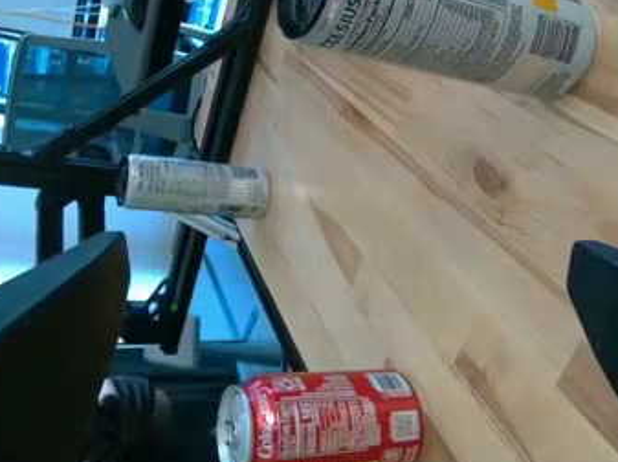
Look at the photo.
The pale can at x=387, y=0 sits 7 in from the gripper's fingertips.
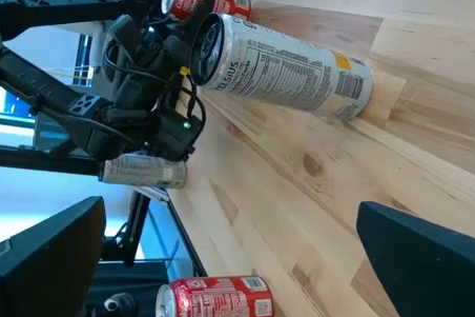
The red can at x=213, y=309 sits 11 in from the gripper's fingertips.
